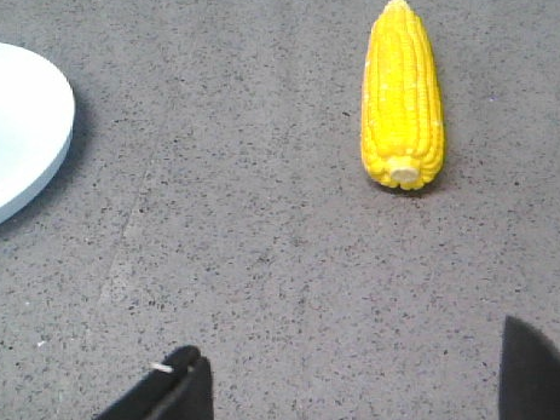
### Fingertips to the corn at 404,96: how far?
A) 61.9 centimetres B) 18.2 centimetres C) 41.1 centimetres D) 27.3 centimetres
D

